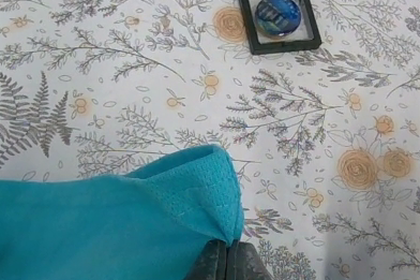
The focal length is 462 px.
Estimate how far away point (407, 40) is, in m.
0.474
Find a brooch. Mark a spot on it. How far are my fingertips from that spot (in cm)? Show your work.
Where the fingertips would meet: pixel (233, 252), depth ≈ 14.9 cm
Brooch: pixel (279, 8), depth ≈ 43.7 cm
Ahead = object depth - fingertip depth = 43.7 - 14.9 = 28.8 cm
Right of the fingertips ≈ 3.9 cm
Down from the fingertips ≈ -19.4 cm
Distance = sqrt(ahead^2 + right^2 + down^2) = sqrt(28.8^2 + 3.9^2 + (-19.4)^2) = 34.9 cm
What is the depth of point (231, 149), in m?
0.408
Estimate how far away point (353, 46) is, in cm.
45.9
